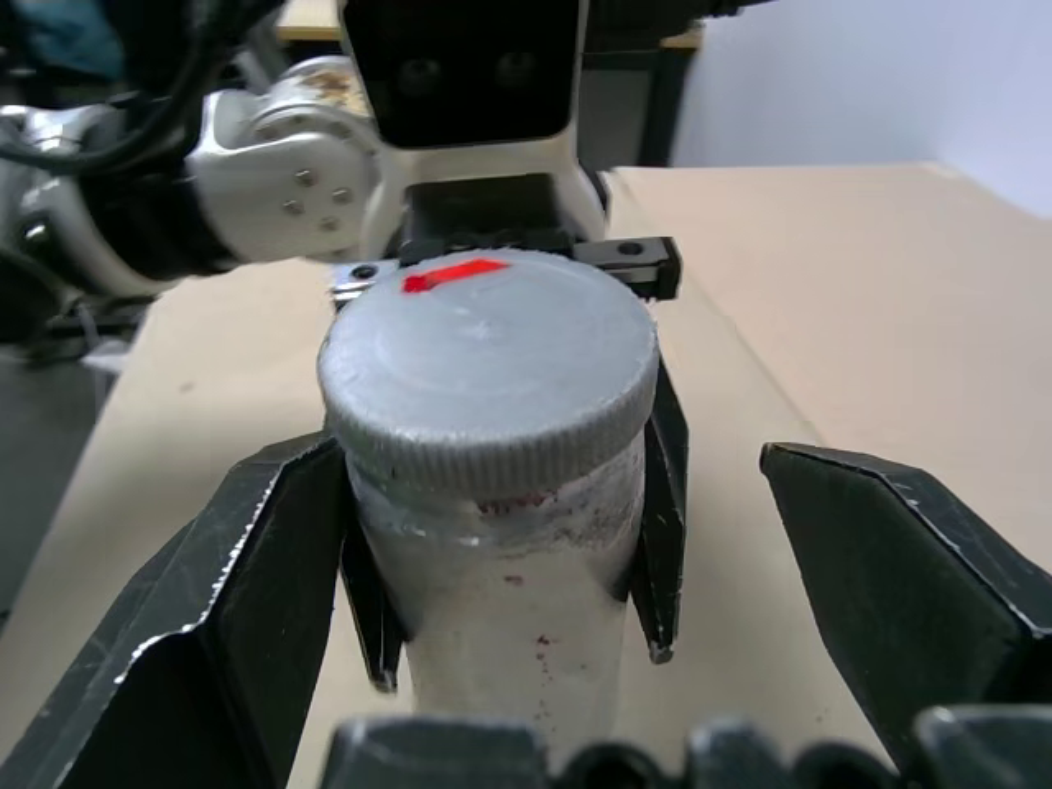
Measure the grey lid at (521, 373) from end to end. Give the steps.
Physical span ~ 4.2 cm
Edge pixels: (319, 373), (656, 373)
Apparent span = 656 - 319 = 337 px
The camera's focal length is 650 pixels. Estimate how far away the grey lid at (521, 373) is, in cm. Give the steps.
Distance = focal length * physical span / apparent span = 650 * 4.2 / 337 = 8.1 cm
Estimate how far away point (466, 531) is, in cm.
7.7
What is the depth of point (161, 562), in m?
0.06
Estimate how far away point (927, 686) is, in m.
0.07
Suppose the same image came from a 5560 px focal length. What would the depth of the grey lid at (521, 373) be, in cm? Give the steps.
Distance = focal length * physical span / apparent span = 5560 * 4.2 / 337 = 69.3 cm
